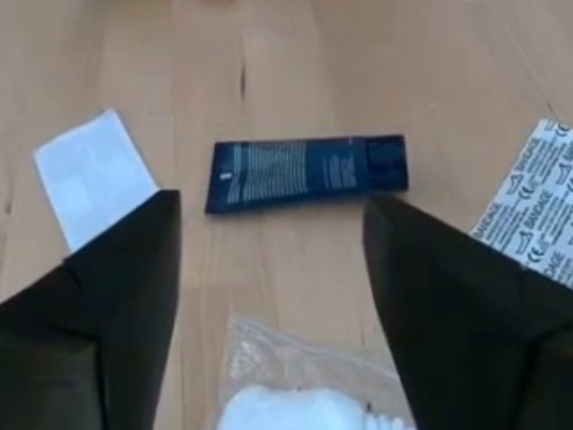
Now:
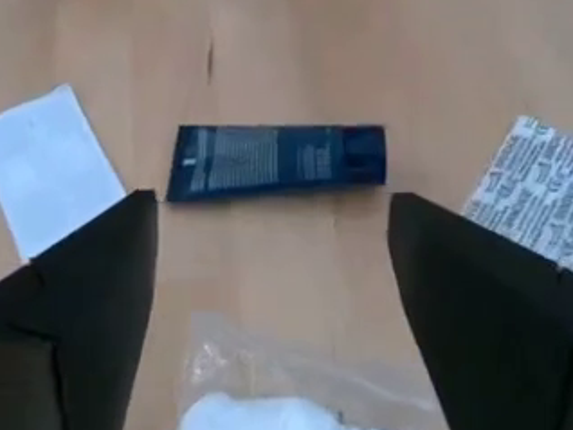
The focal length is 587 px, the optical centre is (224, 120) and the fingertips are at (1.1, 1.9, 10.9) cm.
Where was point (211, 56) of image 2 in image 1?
[244, 76]
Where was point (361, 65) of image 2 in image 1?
[385, 77]
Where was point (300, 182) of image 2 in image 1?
[327, 191]
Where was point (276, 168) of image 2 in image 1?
[305, 178]
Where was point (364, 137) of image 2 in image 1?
[385, 146]
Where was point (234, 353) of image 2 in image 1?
[271, 350]
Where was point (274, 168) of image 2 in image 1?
[303, 178]
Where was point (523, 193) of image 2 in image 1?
[544, 194]
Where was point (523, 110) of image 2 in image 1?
[546, 114]
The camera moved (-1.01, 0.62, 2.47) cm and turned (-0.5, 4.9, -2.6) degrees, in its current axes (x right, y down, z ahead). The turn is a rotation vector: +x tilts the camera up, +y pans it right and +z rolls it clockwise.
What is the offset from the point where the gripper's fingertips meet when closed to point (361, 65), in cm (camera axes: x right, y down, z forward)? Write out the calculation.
In image 1: (385, 77)
Lens distortion: small
With the camera's turn undone = (385, 77) rotated by (0.5, -4.9, 2.6) degrees = (334, 79)
Parallax in x = 334 - 361 = -27 px
Pixels from centre = 334 - 224 = 110 px
Depth = (focal length × move right - pixels from centre × move ahead) / parallax = (587 × (-1.01) - 110 × 2.47) / (-27) = (-592.87 - 271.7) / (-27) = -864.57 / (-27) = 32.0 cm
Right of the camera = (x - centre x) × depth / focal length = (361 - 224) × 32.0 / 587 = 7.5 cm
Down from the camera = (y - centre y) × depth / focal length = (65 - 120) × 32.0 / 587 = -3.0 cm
Offset = (right, down, depth) - fingertips = (7.5, -3.0, 32.0) - (1.1, 1.9, 10.9) = (6.4, -4.9, 21.1) cm
Between the fingers? no
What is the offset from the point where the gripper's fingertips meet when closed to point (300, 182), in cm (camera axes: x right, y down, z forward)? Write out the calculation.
In image 1: (327, 191)
Lens distortion: small
With the camera's turn undone = (327, 191) rotated by (0.5, -4.9, 2.6) degrees = (273, 188)
Parallax in x = 273 - 300 = -27 px
Pixels from centre = 273 - 224 = 49 px
Depth = (focal length × move right - pixels from centre × move ahead) / parallax = (587 × (-1.01) - 49 × 2.47) / (-27) = (-592.87 - 121.03) / (-27) = -713.9 / (-27) = 26.4 cm
Right of the camera = (x - centre x) × depth / focal length = (300 - 224) × 26.4 / 587 = 3.4 cm
Down from the camera = (y - centre y) × depth / focal length = (182 - 120) × 26.4 / 587 = 2.8 cm
Offset = (right, down, depth) - fingertips = (3.4, 2.8, 26.4) - (1.1, 1.9, 10.9) = (2.3, 0.9, 15.5) cm
Between the fingers? no
